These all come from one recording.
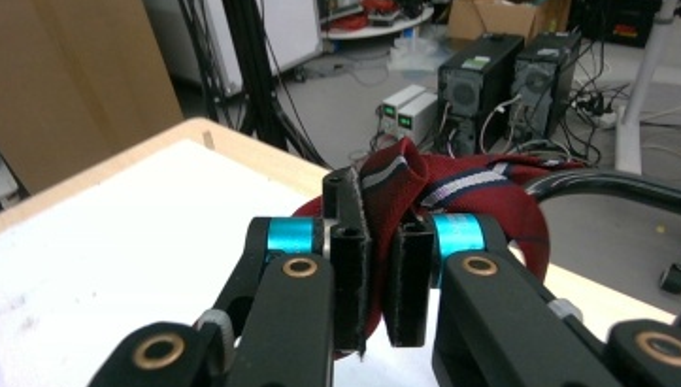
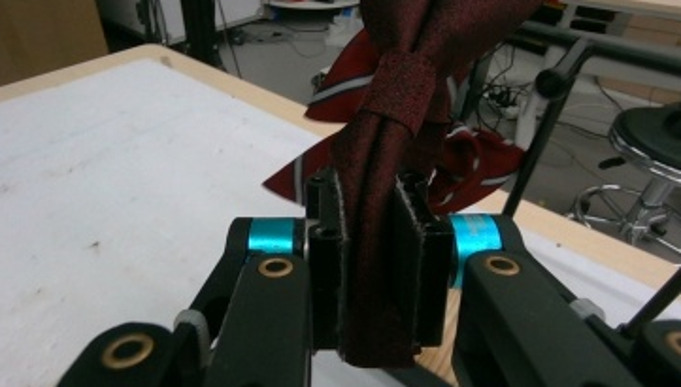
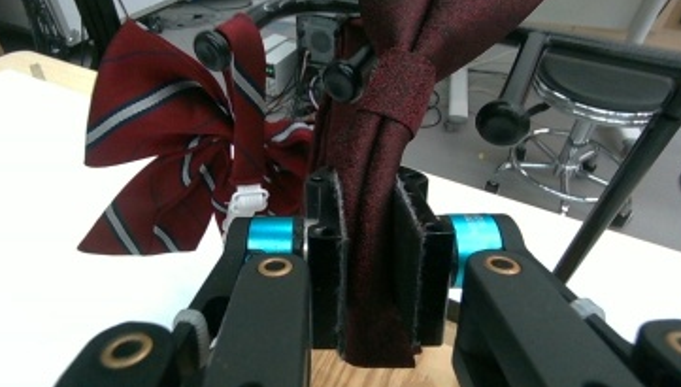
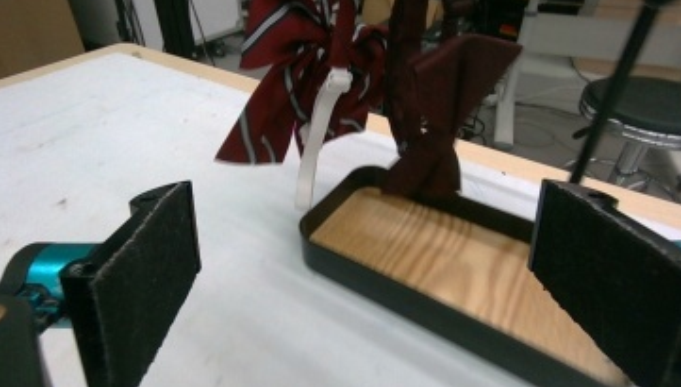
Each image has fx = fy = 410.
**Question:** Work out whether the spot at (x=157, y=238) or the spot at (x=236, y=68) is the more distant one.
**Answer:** My answer is the spot at (x=236, y=68).

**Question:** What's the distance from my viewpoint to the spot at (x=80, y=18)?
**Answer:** 2.12 m.

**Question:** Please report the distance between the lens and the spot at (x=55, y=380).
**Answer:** Roughly 0.22 m.

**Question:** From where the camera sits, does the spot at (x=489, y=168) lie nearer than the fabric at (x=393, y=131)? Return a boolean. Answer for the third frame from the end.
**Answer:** false

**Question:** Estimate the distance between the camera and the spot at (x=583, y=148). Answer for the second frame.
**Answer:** The camera is 1.74 m from the spot at (x=583, y=148).

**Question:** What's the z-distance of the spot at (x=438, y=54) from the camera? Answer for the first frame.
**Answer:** Its depth is about 2.49 m.

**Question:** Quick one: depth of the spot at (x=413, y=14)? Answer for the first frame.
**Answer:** It's about 2.77 m away.

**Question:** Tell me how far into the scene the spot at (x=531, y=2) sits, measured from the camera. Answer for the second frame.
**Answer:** It's about 0.09 m away.

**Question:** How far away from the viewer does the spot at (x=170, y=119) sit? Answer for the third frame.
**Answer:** Maybe 0.16 m.

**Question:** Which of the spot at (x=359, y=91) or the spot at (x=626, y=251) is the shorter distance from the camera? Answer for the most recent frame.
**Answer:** The spot at (x=626, y=251) is closer.

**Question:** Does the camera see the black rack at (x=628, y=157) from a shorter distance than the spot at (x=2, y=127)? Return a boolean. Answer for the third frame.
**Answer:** true

